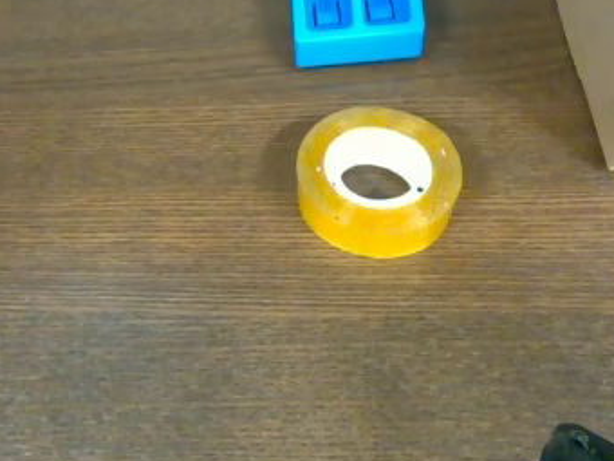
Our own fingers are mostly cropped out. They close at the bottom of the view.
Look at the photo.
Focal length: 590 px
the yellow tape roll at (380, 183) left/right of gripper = right
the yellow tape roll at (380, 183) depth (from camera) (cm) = 22.1
